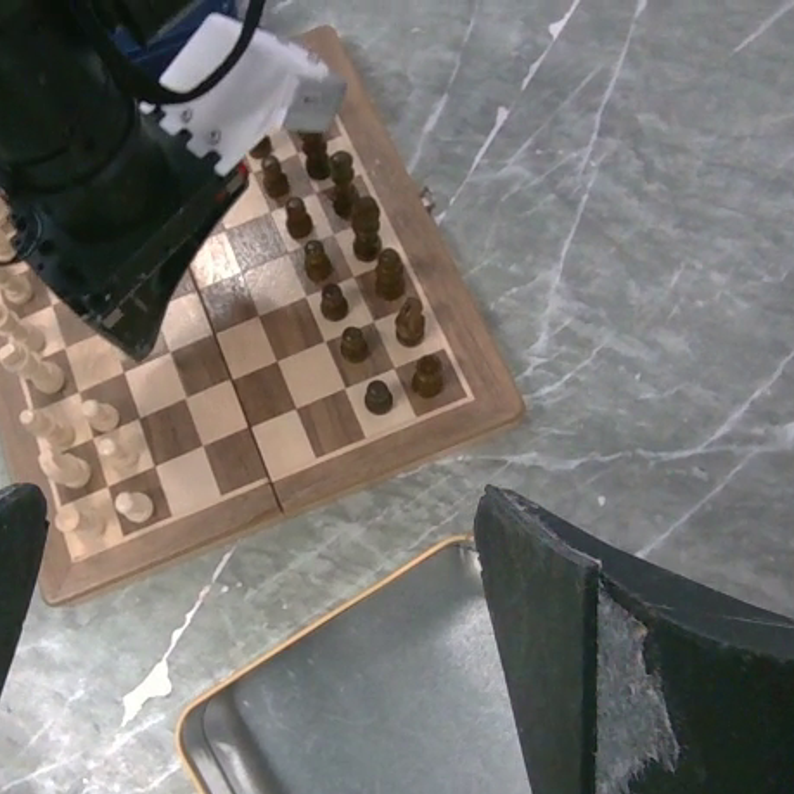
Q1. Ignoring left-right and up-down, how far ahead of the fingers along the tool axis is the square wooden chessboard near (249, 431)? Round it.
A1. 18 cm

Q2. does the tool need to go right to center on the square wooden chessboard
A2. no

